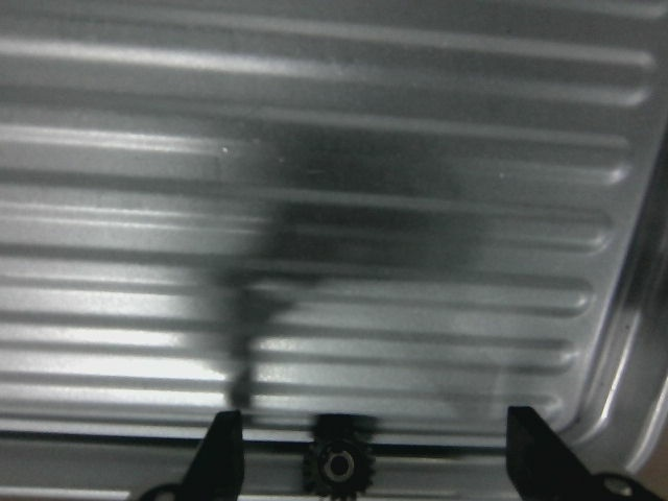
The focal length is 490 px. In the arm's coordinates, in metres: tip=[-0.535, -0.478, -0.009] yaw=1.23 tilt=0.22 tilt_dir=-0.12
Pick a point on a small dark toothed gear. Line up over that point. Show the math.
Small dark toothed gear: pixel (337, 459)
Going straight down, the gripper lands at: (371, 425)
Offset right in the picture ≈ -0.012 m
Offset up in the picture ≈ -0.001 m
Picture right, in the arm's axes = (cos(yaw), sin(yaw)) = (cos(1.23), sin(1.23)) = (0.334, 0.942)
Picture up, in the arm's axes = (-sin(yaw), cos(yaw)) = (-0.942, 0.334)
Move = offset right × picture right + offset up × picture up = -0.012 × (0.334, 0.942) + (-0.001) × (-0.942, 0.334) = (-0.003, -0.012) m
Goal = tip + move = (-0.535, -0.478) + (-0.003, -0.012) = (-0.538, -0.490) m
Distance to move = √((-0.003)² + (-0.012)²) = 0.012 m
Lined up before moving (within 0.02 m)? 0.012 < 0.02, so yes
